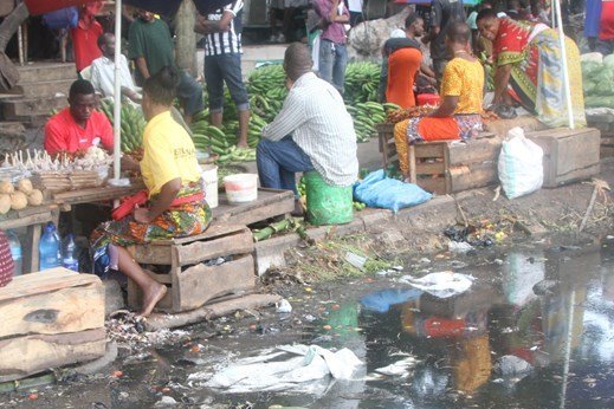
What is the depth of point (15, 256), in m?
8.17
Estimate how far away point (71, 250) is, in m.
8.75
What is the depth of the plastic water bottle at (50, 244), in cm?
843.8
